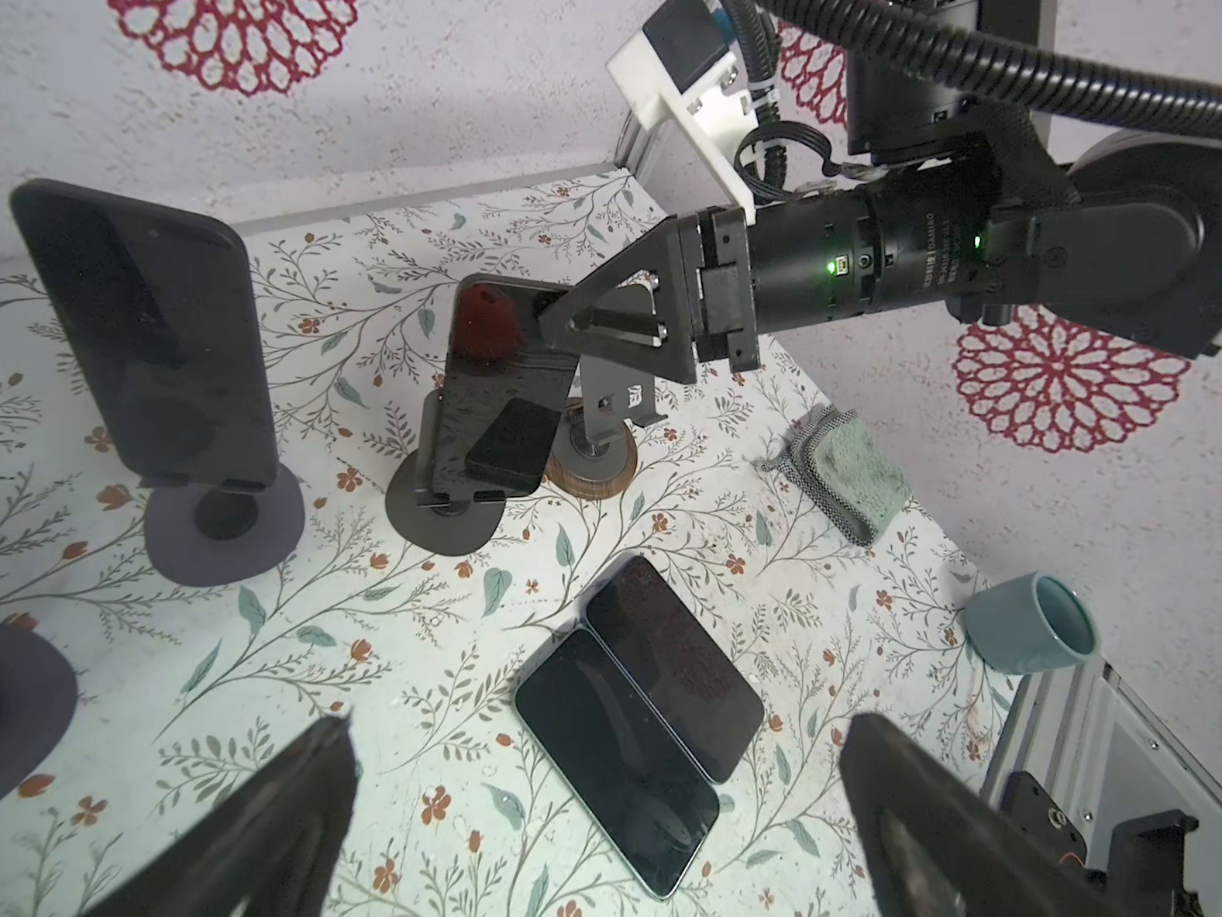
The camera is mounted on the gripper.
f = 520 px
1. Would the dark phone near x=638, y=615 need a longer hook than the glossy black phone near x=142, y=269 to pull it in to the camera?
yes
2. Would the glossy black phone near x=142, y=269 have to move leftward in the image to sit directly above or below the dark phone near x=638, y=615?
no
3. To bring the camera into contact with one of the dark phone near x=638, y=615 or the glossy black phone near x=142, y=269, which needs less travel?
the glossy black phone
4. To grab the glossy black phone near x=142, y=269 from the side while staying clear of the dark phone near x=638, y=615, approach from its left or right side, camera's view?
left
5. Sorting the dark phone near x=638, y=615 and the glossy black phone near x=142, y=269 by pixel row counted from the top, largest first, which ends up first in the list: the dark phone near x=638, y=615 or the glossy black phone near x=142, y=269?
the dark phone
